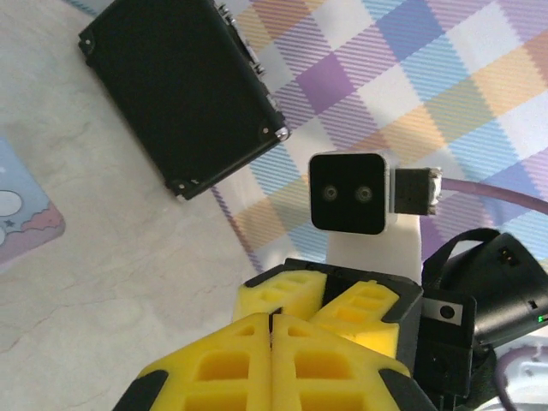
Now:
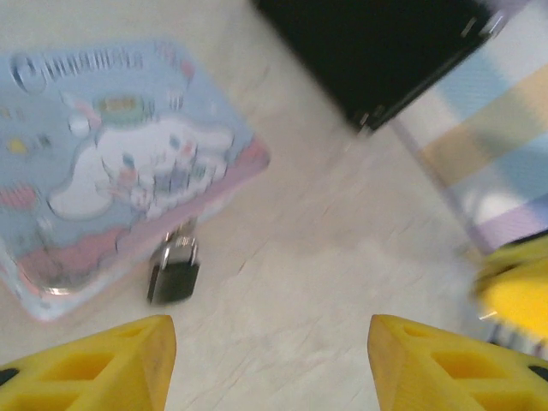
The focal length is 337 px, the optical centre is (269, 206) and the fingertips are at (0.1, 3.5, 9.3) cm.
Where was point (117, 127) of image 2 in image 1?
out of view
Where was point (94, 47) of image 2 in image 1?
out of view
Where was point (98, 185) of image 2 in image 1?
out of view
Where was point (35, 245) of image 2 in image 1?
out of view
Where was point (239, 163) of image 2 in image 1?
[26, 228]
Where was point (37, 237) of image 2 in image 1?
out of view
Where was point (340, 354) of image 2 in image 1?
out of view
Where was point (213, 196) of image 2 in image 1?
out of view
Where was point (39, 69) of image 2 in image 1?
out of view
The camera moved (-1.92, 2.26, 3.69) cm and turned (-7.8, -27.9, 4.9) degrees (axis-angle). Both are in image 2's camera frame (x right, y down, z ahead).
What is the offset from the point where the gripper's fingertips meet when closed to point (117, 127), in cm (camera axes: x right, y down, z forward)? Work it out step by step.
In image 1: out of view, so can't triangulate
Depth ≈ 19.6 cm
Right of the camera = (x - centre x) · depth / focal length = (117 - 269) · 19.6 / 337 = -8.8 cm
Down from the camera = (y - centre y) · depth / focal length = (127 - 206) · 19.6 / 337 = -4.6 cm
Offset = (right, down, depth) - fingertips = (-8.8, -4.6, 19.6) - (0.1, 3.5, 9.3) = (-8.9, -8.1, 10.3) cm
Would the fingertips close on that exact spot? no
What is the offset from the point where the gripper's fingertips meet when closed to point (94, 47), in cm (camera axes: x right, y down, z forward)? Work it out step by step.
In image 1: out of view, so can't triangulate
Depth ≈ 21.2 cm
Right of the camera = (x - centre x) · depth / focal length = (94 - 269) · 21.2 / 337 = -11.0 cm
Down from the camera = (y - centre y) · depth / focal length = (47 - 206) · 21.2 / 337 = -10.0 cm
Offset = (right, down, depth) - fingertips = (-11.0, -10.0, 21.2) - (0.1, 3.5, 9.3) = (-11.1, -13.5, 11.9) cm
Would the fingertips close on that exact spot? no
